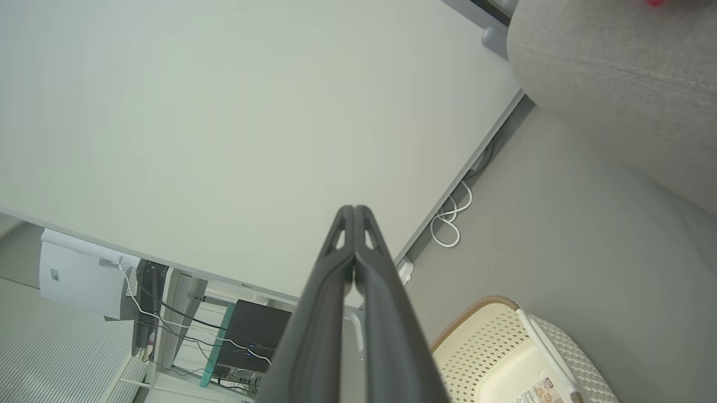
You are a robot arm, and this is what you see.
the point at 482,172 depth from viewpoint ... 78.4 cm
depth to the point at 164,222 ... 76.9 cm
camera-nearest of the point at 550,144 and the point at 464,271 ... the point at 550,144
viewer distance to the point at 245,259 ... 85.9 cm
